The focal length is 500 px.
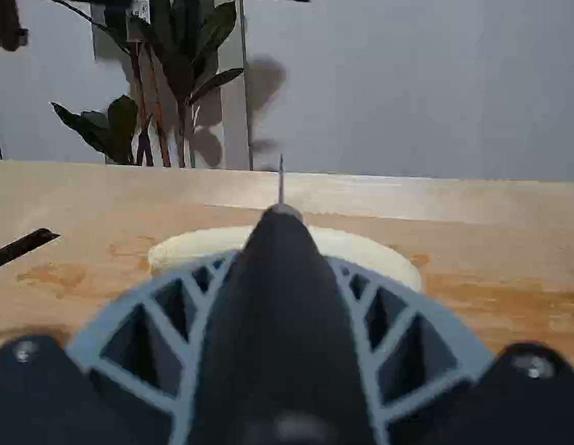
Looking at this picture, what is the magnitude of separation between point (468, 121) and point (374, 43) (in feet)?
1.246

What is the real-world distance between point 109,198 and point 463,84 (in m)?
1.274

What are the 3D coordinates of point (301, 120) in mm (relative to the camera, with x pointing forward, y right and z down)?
(1693, 51, -334)

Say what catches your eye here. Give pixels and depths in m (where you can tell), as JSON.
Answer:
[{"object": "knife", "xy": [281, 181]}, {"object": "cutting board", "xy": [553, 329], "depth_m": 0.212}]

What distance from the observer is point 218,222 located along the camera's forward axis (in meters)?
0.354

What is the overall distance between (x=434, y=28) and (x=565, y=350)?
1428 millimetres

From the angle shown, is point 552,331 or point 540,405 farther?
point 552,331

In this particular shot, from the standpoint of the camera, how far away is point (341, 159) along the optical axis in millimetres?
1688

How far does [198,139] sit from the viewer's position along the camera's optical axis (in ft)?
5.346

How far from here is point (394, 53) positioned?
1506 millimetres

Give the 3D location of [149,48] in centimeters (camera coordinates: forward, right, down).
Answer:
(142.8, -41.6, -50.7)

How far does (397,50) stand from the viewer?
1498 mm

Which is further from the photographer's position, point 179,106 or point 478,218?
point 179,106

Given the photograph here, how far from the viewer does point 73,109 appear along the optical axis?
6.535ft

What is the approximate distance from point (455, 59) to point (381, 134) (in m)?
0.331

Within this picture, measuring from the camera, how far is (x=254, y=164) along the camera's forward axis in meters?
1.813

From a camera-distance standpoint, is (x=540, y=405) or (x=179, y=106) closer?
(x=540, y=405)

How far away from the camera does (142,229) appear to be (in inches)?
13.71
